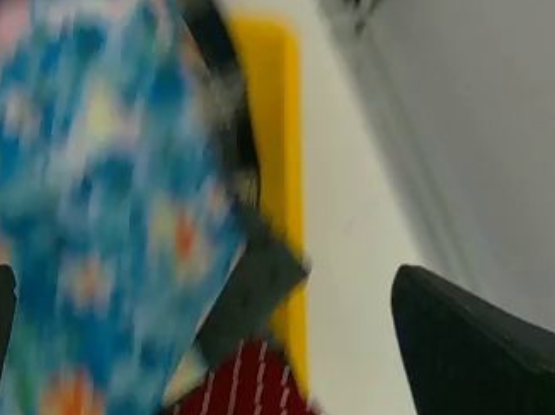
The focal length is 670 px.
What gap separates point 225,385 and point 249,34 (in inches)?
9.84

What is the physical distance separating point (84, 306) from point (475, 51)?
14.87 inches

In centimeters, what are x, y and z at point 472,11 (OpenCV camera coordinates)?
(14.4, -14.6, 50.8)

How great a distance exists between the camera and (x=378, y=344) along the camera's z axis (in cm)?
48.4

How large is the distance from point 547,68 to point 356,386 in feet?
0.825

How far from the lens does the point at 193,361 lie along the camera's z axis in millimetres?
316

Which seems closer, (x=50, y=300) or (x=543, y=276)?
(x=50, y=300)

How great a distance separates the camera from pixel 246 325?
0.341 metres

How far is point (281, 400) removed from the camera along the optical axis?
326 millimetres

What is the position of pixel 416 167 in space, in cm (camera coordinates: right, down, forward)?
(11.4, -3.4, 57.0)

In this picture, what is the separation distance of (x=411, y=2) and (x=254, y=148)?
21.1 cm

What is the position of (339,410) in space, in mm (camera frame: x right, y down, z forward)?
(41, 137, 457)

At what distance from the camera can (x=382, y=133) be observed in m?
0.569

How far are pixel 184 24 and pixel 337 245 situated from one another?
0.194 metres

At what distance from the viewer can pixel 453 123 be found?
55.7 cm

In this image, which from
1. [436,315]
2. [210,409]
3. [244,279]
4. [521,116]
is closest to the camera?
[436,315]

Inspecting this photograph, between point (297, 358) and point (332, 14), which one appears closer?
point (297, 358)

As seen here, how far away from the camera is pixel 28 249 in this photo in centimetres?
24.7

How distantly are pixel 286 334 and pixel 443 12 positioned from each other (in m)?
0.294

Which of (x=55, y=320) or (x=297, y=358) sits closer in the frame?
(x=55, y=320)

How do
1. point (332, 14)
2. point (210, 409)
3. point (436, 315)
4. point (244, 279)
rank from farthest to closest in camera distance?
point (332, 14)
point (244, 279)
point (210, 409)
point (436, 315)

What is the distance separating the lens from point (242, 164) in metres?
0.452

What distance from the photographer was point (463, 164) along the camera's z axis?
0.556 meters
